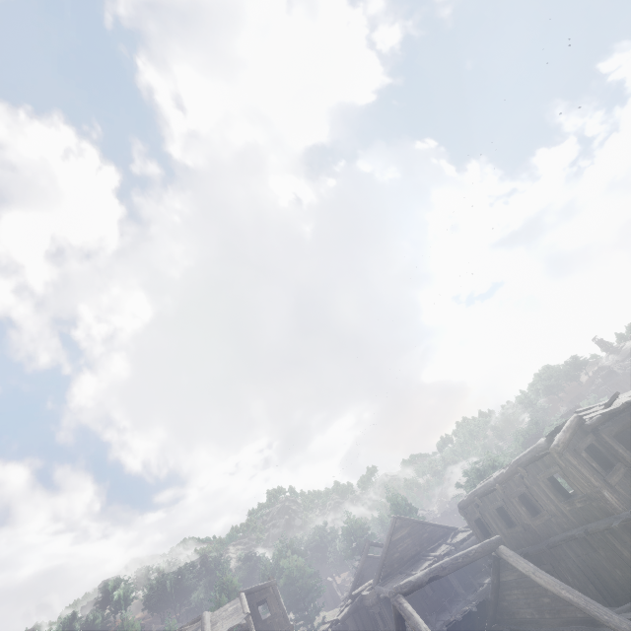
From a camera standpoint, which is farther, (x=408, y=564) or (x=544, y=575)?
(x=408, y=564)

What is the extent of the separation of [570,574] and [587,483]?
4.81 metres

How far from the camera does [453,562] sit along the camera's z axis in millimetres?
12875

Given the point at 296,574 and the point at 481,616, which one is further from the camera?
the point at 296,574

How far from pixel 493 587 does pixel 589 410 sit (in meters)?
9.07

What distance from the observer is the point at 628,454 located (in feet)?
40.4

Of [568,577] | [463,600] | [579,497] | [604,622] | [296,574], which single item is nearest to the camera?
[604,622]

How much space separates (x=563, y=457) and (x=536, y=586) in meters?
4.70

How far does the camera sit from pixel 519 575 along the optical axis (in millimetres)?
12328

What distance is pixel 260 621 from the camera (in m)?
21.2

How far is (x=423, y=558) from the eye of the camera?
78.0ft

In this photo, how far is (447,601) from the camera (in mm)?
22500

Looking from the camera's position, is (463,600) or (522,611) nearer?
(522,611)

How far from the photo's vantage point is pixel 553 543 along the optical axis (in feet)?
44.1

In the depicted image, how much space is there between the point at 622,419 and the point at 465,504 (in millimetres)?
9095

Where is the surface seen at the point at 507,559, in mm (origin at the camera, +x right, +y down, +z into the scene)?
(7664, 9753, 12609)

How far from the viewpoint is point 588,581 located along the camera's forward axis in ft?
40.9

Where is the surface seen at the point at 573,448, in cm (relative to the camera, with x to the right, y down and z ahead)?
(1027, 528, 1257)

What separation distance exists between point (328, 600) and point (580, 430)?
66972 millimetres

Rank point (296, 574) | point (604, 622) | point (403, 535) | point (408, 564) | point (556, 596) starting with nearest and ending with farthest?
point (604, 622) < point (556, 596) < point (408, 564) < point (403, 535) < point (296, 574)

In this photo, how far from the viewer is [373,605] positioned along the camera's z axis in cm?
2348

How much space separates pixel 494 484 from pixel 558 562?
344 cm

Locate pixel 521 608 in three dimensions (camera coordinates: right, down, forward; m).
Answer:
(8.20, 11.70, 12.59)
